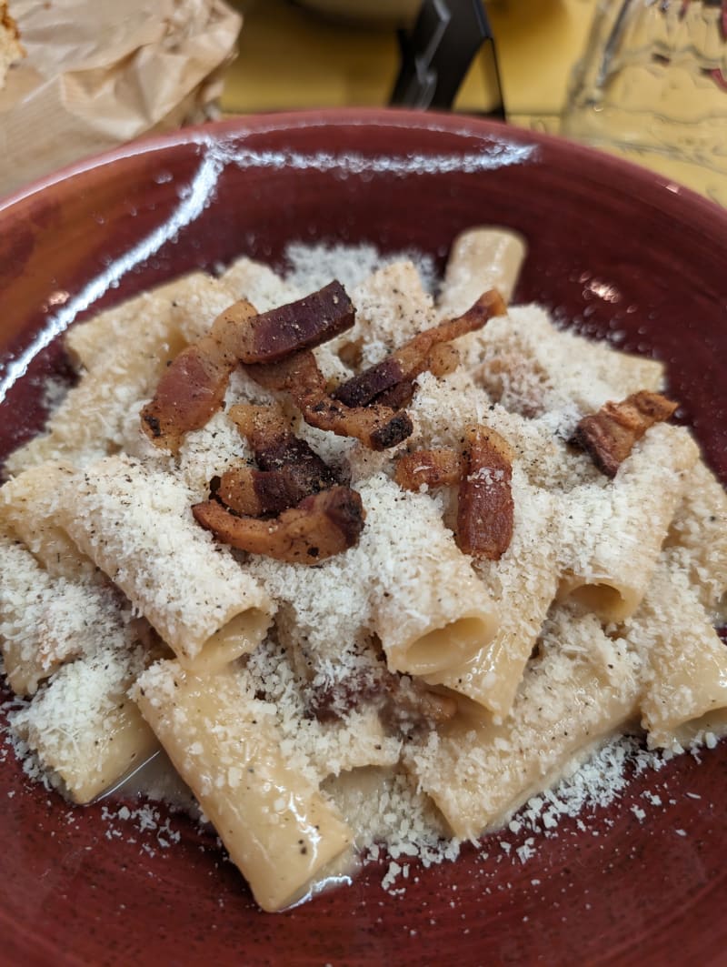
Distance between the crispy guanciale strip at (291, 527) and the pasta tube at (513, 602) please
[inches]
Close to 1.7 in.

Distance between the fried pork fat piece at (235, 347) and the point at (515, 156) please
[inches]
Close to 4.1 in.

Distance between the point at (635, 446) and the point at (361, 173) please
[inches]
Close to 4.3 in.

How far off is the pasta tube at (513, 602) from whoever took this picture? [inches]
Estimated at 7.6 in.

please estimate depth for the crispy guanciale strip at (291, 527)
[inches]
About 7.6 in.

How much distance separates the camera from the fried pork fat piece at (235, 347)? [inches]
Looks like 8.5 in.

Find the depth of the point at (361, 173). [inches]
10.9 in.

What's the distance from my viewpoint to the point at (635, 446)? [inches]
Close to 8.6 in.

